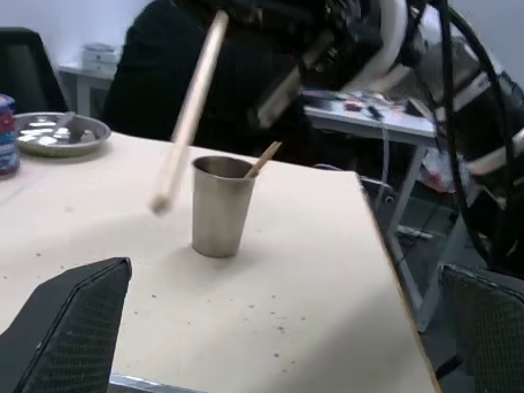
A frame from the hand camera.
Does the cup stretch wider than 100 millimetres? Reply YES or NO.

NO

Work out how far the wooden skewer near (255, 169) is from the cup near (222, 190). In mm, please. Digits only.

40

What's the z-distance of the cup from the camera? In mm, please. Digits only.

413

